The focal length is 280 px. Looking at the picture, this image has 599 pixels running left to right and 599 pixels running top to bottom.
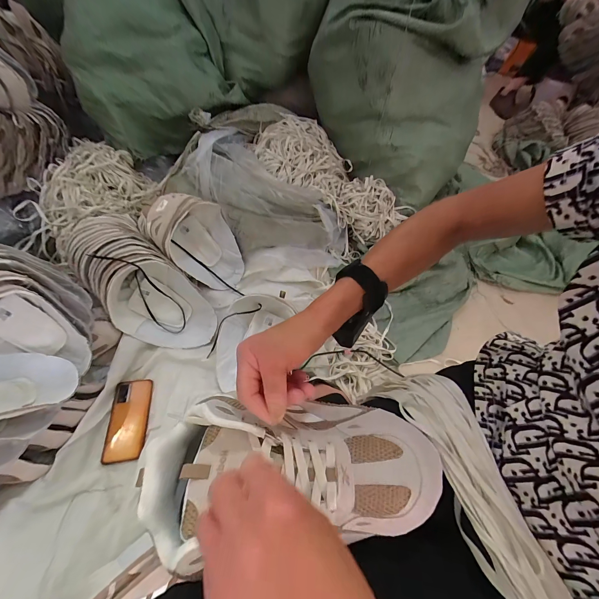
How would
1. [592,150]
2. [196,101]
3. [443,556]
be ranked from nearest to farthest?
1. [592,150]
2. [443,556]
3. [196,101]

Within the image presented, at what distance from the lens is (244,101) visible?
0.97m

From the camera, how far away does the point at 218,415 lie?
248mm

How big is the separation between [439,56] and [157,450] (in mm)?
1104

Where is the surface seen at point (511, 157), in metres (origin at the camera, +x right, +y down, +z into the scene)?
(0.970, -0.650, 1.270)

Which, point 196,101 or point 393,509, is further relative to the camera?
point 196,101

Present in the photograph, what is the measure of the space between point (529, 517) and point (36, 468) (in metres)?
0.74

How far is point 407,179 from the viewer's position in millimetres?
896

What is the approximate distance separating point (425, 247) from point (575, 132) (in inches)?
67.71

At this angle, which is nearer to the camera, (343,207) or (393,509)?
(393,509)

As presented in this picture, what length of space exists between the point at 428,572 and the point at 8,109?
1.22 m

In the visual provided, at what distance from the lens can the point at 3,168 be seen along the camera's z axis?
725 mm

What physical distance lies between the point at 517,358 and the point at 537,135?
4.968ft

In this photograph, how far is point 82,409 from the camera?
1.866 ft

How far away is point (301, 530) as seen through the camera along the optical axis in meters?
0.14

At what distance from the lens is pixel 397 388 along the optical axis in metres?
0.34

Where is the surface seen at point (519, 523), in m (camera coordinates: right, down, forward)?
(0.187, 0.190, 0.236)

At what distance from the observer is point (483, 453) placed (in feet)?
0.87

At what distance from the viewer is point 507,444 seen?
0.889ft

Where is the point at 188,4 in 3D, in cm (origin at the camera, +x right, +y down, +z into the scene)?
(-33.7, -90.0, 84.6)

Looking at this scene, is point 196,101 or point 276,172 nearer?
point 276,172

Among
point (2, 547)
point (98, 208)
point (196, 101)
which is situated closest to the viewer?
point (2, 547)

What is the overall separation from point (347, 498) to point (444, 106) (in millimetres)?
1155
